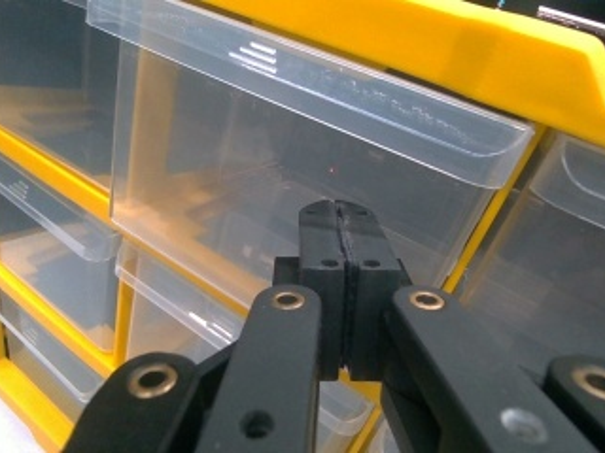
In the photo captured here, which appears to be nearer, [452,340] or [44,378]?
[452,340]

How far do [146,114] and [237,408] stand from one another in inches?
5.14

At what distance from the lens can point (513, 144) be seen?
8.7 cm

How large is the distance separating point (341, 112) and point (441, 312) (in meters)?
0.052

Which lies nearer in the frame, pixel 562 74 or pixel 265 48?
pixel 562 74

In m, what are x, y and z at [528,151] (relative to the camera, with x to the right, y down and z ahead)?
(0.050, -0.016, 0.090)

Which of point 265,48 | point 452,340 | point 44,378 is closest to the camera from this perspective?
point 452,340

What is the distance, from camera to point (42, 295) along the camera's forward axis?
232 mm

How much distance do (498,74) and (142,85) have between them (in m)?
0.120

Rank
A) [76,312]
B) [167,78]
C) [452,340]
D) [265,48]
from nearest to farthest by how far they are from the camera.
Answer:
[452,340], [265,48], [167,78], [76,312]

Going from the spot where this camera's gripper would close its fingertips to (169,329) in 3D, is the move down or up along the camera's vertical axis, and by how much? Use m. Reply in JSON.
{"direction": "down", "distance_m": 0.037}

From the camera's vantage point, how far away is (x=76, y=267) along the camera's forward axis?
0.204 m

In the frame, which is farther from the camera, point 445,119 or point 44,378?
point 44,378

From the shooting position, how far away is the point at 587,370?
0.061 m

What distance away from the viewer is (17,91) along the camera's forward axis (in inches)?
7.62

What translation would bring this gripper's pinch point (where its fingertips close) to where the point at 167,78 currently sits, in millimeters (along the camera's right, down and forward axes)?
(-57, -63, 36)

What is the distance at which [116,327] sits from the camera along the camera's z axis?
20.2cm

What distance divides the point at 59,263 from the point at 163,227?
8.8 centimetres

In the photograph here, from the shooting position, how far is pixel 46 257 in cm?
21.9

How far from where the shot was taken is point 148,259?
16.7 cm

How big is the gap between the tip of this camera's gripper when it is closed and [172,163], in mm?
83

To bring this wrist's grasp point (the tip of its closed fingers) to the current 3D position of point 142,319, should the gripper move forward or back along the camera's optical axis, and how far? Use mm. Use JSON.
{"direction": "forward", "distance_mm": 75}

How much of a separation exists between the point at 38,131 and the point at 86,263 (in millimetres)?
67

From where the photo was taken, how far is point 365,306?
0.085 metres

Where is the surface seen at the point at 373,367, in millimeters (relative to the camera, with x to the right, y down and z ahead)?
(15, 30, 88)

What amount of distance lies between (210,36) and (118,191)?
0.079 m

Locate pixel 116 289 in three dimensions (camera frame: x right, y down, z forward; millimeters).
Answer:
(-88, 30, 193)
